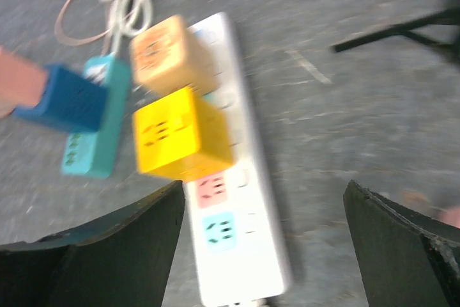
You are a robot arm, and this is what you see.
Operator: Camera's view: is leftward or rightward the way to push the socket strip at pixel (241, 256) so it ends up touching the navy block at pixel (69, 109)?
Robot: leftward
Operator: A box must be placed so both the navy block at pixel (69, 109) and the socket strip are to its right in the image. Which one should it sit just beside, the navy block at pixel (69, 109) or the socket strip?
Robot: the navy block
